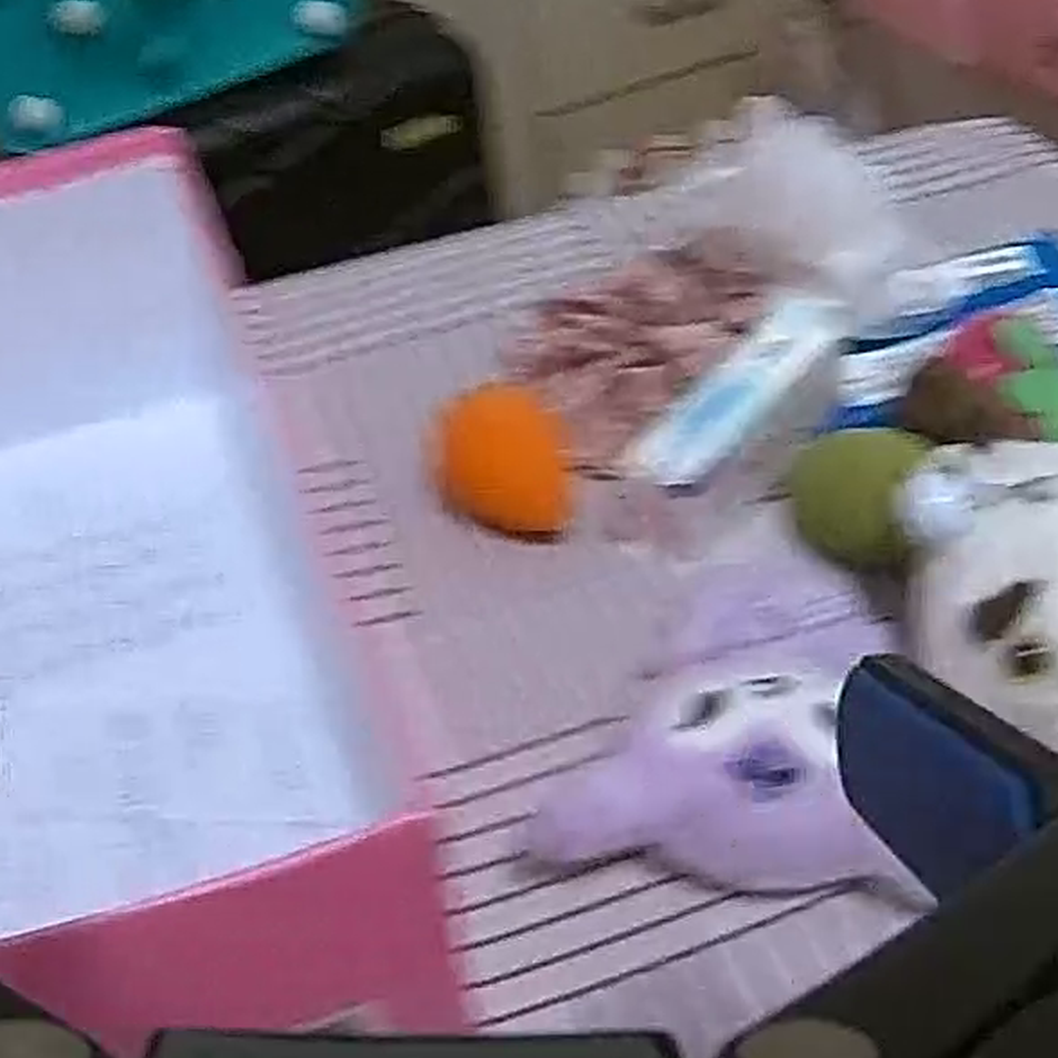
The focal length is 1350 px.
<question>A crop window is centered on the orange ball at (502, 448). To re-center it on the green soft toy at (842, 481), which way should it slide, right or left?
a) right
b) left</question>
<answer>a) right</answer>
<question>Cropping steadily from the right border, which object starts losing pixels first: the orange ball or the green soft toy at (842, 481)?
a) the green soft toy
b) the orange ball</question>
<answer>a) the green soft toy</answer>
